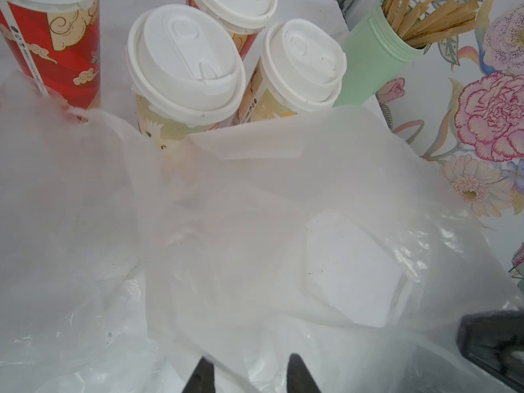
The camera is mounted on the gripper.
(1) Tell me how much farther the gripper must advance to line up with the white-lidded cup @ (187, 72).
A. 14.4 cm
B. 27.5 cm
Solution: A
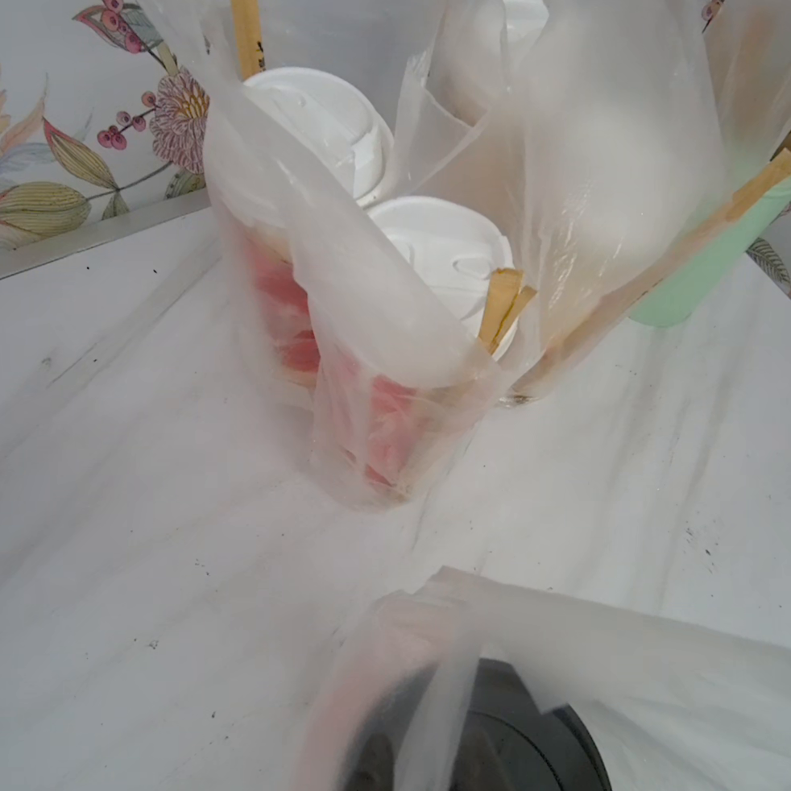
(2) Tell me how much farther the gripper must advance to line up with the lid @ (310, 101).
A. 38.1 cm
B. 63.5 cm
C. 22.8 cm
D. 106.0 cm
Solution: C
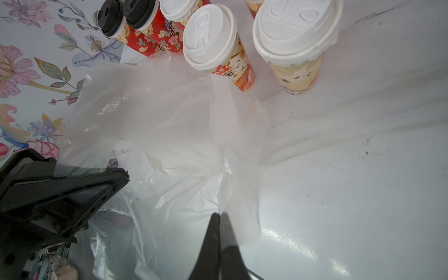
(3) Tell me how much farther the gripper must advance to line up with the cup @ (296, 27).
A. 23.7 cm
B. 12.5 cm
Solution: B
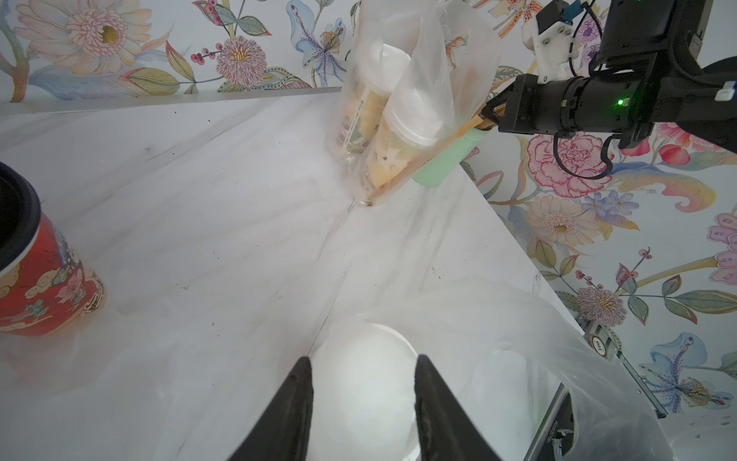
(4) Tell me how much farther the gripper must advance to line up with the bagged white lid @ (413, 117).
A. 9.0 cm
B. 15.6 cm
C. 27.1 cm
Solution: C
